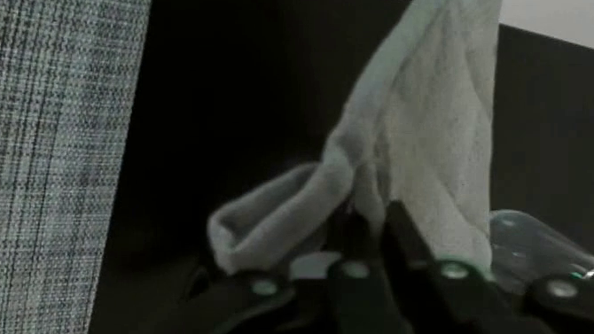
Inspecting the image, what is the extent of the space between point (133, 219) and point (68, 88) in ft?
0.26

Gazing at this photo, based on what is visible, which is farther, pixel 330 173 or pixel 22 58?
pixel 22 58

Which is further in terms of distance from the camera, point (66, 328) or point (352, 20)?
point (352, 20)

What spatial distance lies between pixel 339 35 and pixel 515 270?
219 millimetres

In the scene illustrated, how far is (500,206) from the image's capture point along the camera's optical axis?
0.54 meters

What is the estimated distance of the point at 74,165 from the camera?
30.7 centimetres

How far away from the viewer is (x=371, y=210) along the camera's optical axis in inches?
6.30

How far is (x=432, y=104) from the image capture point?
165mm

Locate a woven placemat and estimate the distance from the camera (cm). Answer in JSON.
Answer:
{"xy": [30, 120], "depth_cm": 28.9}

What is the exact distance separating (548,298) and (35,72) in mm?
238

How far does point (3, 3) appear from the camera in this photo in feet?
0.87

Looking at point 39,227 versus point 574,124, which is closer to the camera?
point 39,227

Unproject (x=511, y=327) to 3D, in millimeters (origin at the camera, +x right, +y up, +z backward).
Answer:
(33, -25, -104)

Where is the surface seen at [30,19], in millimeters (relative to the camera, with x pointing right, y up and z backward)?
(-115, 64, -274)

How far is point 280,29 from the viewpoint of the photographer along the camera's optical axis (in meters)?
0.36

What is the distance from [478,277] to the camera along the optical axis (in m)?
0.13

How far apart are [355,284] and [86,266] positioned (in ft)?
0.79

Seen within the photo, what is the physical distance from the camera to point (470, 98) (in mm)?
173
